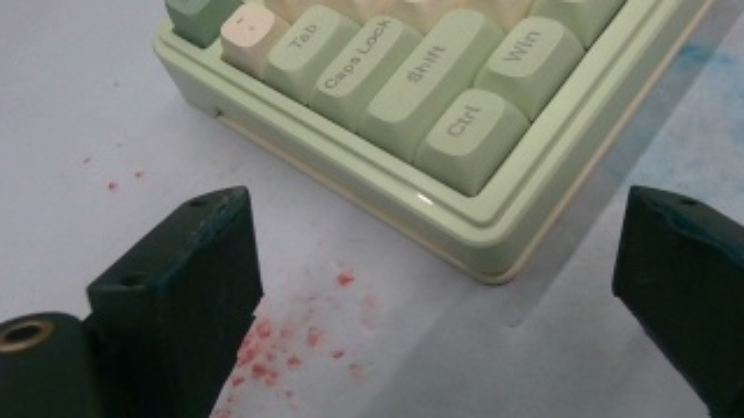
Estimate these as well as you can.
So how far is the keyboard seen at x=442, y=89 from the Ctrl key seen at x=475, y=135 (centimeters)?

1.7 cm

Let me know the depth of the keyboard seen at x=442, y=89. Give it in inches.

4.7 in

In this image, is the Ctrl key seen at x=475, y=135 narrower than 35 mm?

yes

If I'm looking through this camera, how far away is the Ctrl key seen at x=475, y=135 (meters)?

0.110 m

